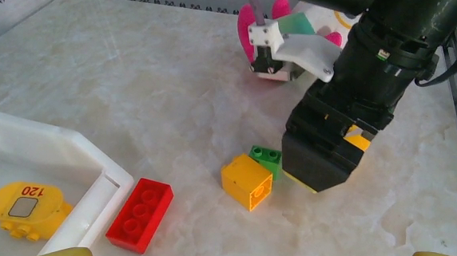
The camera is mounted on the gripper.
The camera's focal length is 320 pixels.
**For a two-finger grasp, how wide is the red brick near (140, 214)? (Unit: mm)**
36

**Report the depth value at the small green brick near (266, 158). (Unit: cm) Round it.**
31

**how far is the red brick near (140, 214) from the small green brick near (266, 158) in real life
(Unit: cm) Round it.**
13

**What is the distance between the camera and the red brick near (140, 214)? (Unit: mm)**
282

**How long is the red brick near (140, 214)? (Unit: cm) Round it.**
7

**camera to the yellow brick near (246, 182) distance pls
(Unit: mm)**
291

